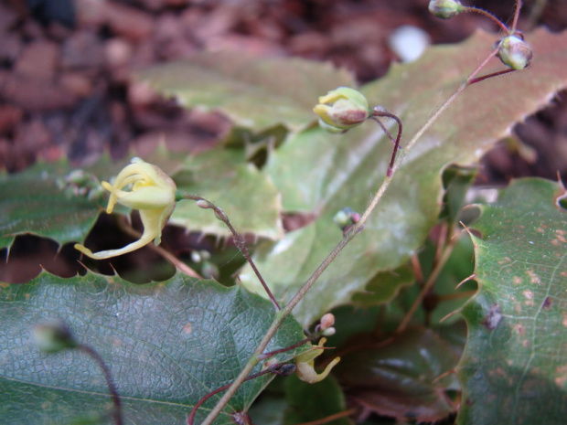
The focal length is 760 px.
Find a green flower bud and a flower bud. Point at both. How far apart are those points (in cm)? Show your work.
Green flower bud: at (342, 110), depth ~ 11.4 cm
Flower bud: at (142, 199), depth ~ 10.9 cm
Difference across the image ~ 3.2 cm
Depth difference = 11.4 - 10.9 = 0.5 cm
Total distance = sqrt(difference across the image**2 + depth difference**2) = sqrt(3.2**2 + 0.5**2) = 3.2 cm
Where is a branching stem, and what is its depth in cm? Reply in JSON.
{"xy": [234, 236], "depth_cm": 11.7}
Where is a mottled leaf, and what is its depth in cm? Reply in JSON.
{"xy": [249, 86], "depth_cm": 18.9}
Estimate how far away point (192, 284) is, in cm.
11.7
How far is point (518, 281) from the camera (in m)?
0.112
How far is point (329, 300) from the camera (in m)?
0.134
